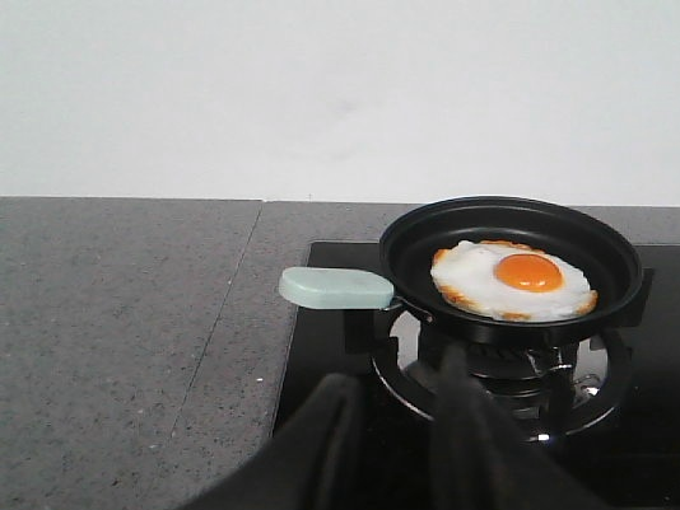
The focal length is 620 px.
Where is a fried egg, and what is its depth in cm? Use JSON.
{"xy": [497, 279], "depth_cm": 39.7}
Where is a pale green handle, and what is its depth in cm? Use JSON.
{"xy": [310, 286], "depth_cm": 26.5}
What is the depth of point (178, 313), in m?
0.487
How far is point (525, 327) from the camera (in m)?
0.332
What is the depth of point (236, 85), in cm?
61.4
